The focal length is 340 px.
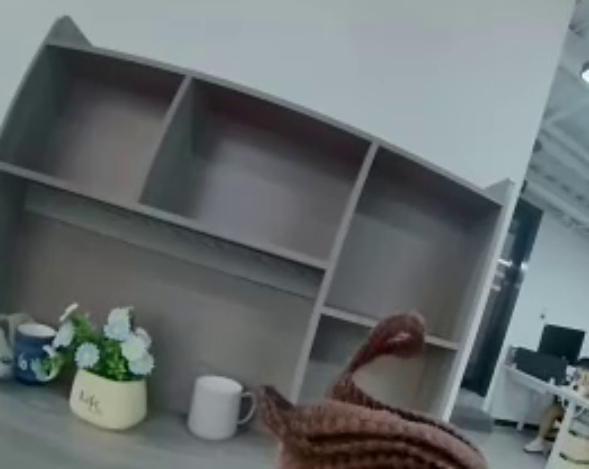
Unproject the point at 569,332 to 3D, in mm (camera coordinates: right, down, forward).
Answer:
(2563, 842, 2431)

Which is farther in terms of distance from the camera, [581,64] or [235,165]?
[581,64]

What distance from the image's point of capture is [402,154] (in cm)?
55.8

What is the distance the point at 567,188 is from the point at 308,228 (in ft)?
11.718

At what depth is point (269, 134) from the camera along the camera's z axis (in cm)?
70.5

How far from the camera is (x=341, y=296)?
661 mm

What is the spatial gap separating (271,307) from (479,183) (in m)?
0.511

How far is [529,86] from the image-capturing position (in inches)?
28.78

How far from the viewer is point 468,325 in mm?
527

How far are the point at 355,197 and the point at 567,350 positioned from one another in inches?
126.06

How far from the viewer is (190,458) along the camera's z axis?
19.58 inches

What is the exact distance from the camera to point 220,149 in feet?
2.316

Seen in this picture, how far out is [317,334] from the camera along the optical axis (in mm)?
654

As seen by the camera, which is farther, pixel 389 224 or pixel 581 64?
pixel 581 64

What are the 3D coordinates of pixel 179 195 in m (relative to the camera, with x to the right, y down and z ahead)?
(-0.212, -0.075, 0.698)

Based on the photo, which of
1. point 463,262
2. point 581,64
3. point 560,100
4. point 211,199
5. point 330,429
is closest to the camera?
point 330,429

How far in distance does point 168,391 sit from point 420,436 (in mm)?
687

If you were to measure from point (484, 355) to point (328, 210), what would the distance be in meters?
3.624

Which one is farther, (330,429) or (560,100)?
(560,100)

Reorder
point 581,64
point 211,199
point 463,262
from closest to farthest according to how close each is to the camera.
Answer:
point 463,262, point 211,199, point 581,64

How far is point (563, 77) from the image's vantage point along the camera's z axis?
5.987ft

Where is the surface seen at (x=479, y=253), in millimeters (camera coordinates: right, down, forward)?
(334, 23, 578)

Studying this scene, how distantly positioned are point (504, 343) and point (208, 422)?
3557 mm
